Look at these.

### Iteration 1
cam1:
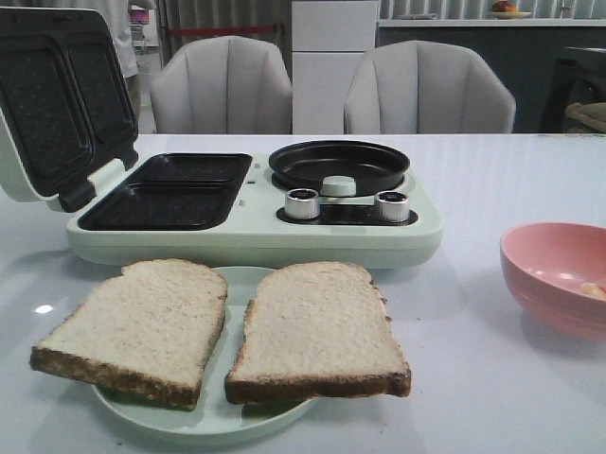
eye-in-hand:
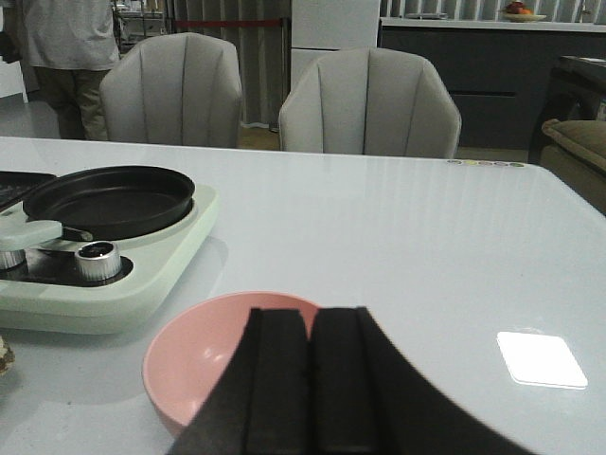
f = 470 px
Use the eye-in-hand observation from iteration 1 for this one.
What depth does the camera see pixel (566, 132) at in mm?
1519 millimeters
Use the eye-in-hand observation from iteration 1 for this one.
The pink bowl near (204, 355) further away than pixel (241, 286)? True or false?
False

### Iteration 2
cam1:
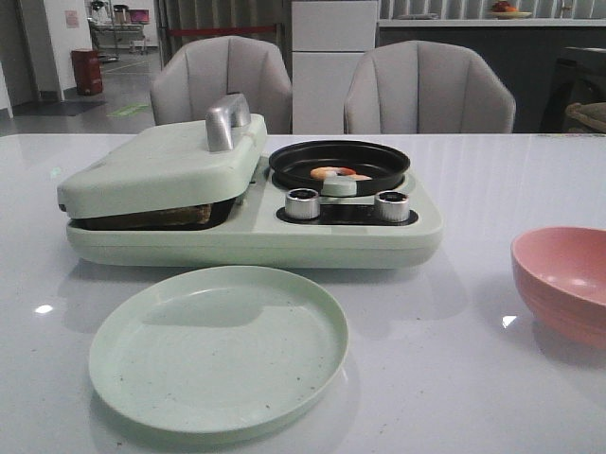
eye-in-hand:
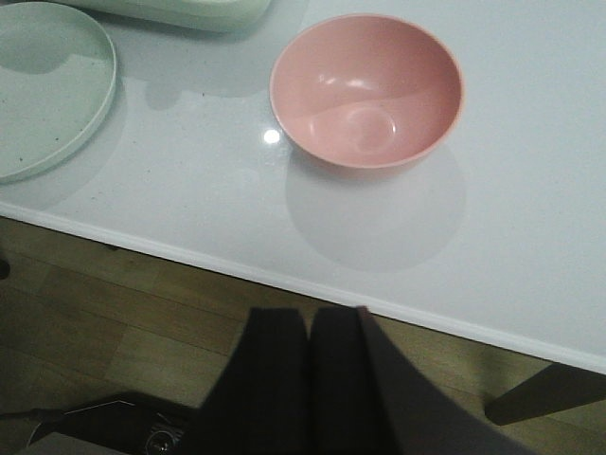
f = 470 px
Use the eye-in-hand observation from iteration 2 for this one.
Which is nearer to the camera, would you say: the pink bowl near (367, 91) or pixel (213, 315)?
The pink bowl near (367, 91)
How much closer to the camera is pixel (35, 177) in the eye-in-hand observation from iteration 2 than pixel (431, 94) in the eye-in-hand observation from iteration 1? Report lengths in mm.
880 millimeters
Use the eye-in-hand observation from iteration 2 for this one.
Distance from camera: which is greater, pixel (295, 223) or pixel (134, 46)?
Pixel (134, 46)
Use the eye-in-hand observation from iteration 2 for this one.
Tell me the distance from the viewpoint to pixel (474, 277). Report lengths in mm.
326 millimeters
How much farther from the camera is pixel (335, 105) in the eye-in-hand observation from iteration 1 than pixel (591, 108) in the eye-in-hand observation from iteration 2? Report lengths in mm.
945 millimeters
